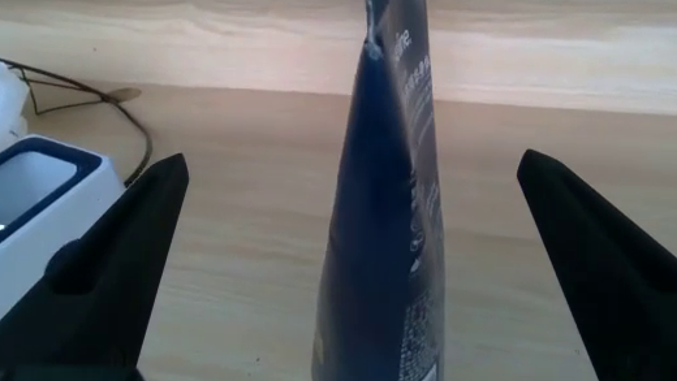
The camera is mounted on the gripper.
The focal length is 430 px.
estimated 3D distance, the tube located at 388,249 to the surface at 292,271 (cm) = 19.0
distance from the surface at 461,256 to the surface at 141,109 (cm) = 40.3
distance camera to the tube located at 388,249 (cm) = 10.0
the surface at 461,256 camera depth (cm) = 28.8
